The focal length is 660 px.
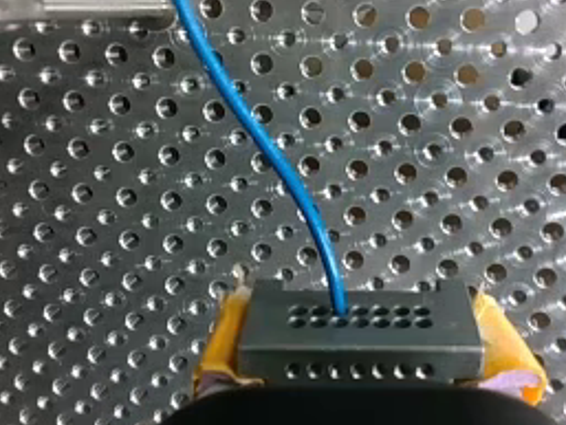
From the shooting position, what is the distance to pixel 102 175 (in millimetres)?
297

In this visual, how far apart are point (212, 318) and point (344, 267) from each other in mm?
67

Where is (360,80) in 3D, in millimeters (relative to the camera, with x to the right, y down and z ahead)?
(30, -51, 257)

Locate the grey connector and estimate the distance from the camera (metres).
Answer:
(360,349), 0.115 metres

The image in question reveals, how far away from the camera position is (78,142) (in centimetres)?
29.5

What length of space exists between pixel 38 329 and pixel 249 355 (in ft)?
0.79

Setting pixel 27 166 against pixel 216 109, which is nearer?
pixel 216 109

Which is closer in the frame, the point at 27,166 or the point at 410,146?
the point at 410,146

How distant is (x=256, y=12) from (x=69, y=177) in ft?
0.36

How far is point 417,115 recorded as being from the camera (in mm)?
256

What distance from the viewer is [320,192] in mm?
274

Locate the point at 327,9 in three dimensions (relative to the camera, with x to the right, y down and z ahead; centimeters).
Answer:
(1.7, -7.7, 25.2)

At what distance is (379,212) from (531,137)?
67mm

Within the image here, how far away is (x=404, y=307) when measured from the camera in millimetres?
125

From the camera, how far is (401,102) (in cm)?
25.6

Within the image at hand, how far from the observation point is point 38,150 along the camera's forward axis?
300mm

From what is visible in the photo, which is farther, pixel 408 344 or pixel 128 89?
pixel 128 89

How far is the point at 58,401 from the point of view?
1.111ft
